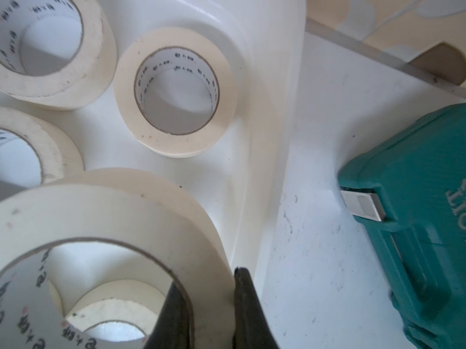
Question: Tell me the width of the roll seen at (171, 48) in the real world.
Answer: 11.8 centimetres

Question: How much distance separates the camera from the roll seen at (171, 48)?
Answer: 19.7 centimetres

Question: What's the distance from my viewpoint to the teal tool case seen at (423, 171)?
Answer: 21.5 centimetres

